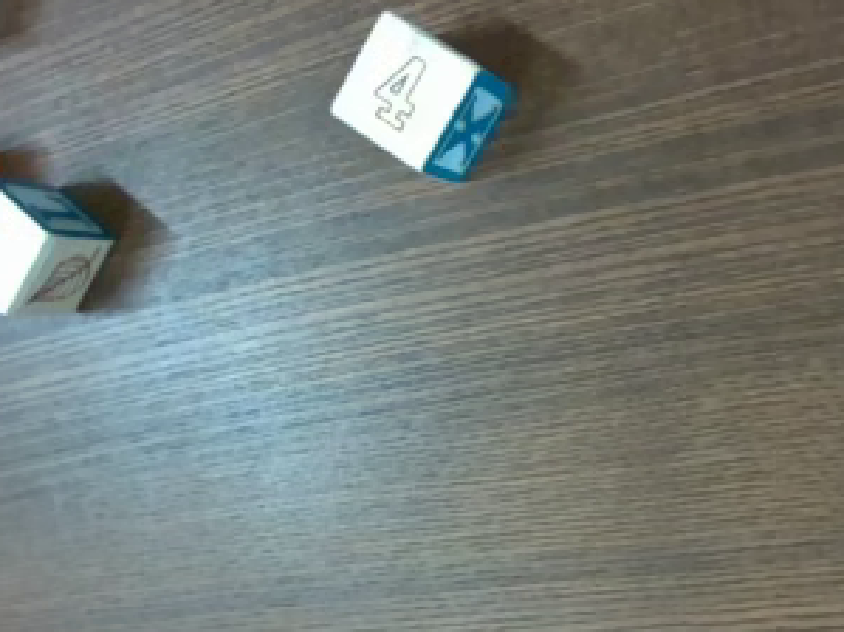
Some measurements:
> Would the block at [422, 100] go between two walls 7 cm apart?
yes
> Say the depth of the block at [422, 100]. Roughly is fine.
0.23 m
